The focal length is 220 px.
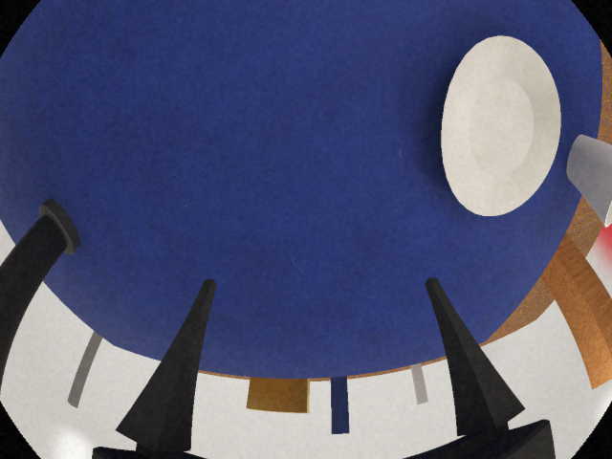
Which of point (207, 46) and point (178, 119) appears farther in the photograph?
point (178, 119)

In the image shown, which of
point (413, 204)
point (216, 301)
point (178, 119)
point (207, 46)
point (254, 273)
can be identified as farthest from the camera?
point (216, 301)

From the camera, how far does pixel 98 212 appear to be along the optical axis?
161 millimetres

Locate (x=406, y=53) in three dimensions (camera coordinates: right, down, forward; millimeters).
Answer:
(58, -102, 87)

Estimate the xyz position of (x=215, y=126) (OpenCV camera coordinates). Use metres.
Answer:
(-0.057, -0.065, 0.119)

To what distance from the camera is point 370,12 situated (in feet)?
0.242

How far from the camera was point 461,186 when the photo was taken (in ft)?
0.407

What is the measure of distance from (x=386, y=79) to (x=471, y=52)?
5.8 centimetres

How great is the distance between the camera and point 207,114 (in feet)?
0.374

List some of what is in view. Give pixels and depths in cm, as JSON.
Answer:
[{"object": "plate", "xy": [498, 126], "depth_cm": 10.1}]

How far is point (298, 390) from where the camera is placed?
200.3 cm

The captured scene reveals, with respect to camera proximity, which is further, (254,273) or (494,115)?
(254,273)

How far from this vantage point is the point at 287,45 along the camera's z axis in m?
0.090

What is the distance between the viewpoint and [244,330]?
11.35 inches

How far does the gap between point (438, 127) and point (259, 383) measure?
9.390ft

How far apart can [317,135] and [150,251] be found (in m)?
0.205

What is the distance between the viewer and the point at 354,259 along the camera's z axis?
0.189 m

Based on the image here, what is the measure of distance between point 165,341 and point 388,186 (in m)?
0.531
